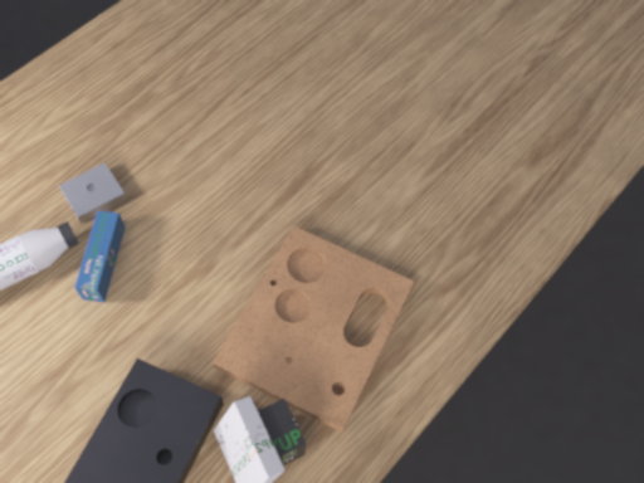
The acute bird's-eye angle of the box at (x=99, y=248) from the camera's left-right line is 84 degrees.
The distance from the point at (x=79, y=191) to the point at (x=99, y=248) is 3.8 inches.
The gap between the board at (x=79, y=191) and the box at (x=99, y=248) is 0.7 inches.
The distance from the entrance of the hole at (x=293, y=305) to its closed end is 0.3 inches.
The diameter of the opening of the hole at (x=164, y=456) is 0.6 inches.
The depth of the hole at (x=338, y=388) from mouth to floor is 0.5 inches.
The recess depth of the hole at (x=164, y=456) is 0.8 inches.
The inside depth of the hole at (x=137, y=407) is 0.4 inches.
